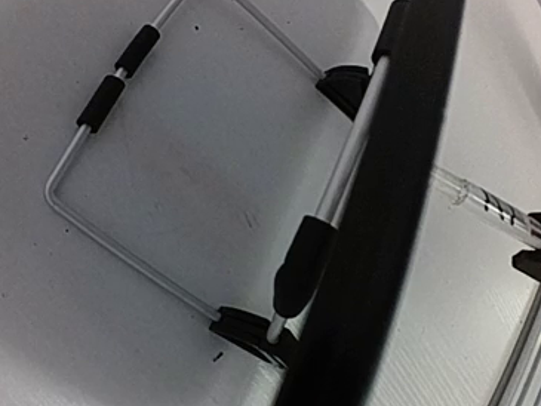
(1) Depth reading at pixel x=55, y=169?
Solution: 19.9 cm
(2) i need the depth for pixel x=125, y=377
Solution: 20.4 cm
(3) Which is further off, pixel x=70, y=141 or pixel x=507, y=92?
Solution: Pixel x=507, y=92
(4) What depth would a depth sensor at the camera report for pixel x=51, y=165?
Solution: 20.0 cm
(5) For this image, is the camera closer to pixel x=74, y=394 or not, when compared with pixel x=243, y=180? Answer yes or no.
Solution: Yes
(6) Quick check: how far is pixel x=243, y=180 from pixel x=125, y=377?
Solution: 11.3 cm
